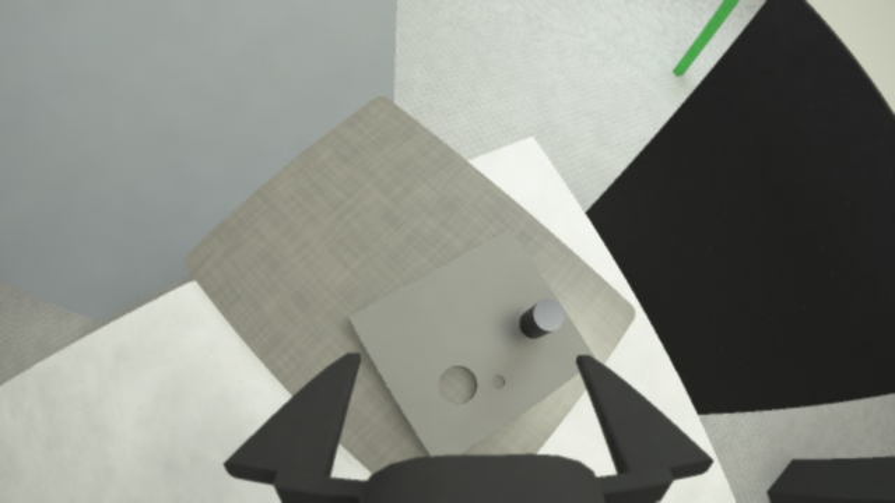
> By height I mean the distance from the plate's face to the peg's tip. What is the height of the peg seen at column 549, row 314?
4 cm
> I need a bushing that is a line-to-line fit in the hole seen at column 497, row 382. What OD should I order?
1 cm
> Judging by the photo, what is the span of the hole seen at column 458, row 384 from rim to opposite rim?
3 cm
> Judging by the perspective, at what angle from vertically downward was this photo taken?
21 degrees
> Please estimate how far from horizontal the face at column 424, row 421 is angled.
0 degrees
